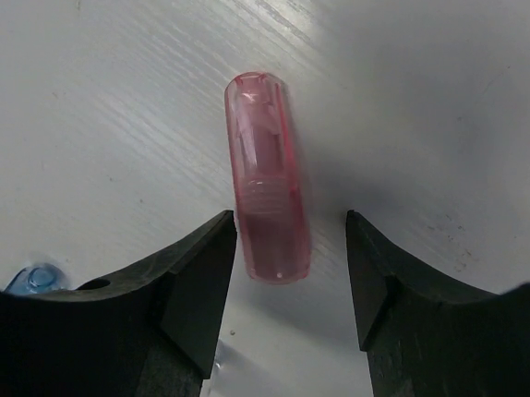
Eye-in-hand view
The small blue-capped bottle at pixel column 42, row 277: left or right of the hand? left
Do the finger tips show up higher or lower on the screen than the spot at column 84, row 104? lower
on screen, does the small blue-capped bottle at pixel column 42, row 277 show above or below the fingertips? below
